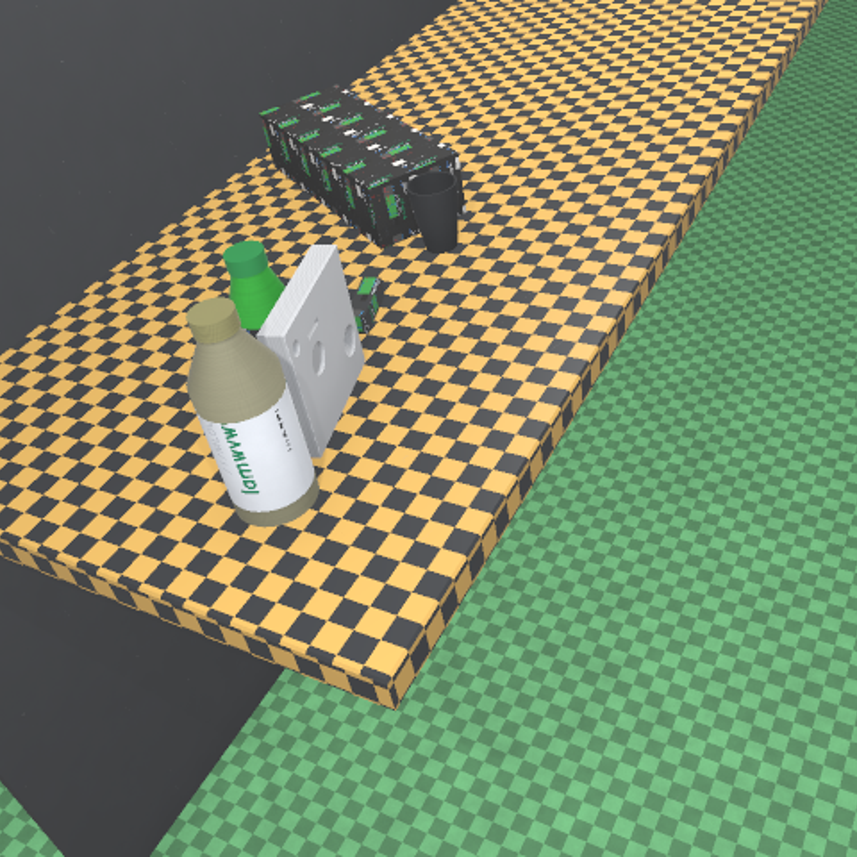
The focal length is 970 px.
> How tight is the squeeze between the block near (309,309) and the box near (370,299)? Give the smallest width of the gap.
3.7 centimeters
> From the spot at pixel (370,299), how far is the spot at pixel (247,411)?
25.7 centimeters
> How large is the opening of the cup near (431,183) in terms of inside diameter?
4.3 centimeters
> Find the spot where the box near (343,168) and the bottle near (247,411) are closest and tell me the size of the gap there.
30.0 centimeters
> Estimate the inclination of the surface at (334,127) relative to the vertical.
90°
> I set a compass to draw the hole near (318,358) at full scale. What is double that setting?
2.5 centimeters
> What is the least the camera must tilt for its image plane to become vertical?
40°
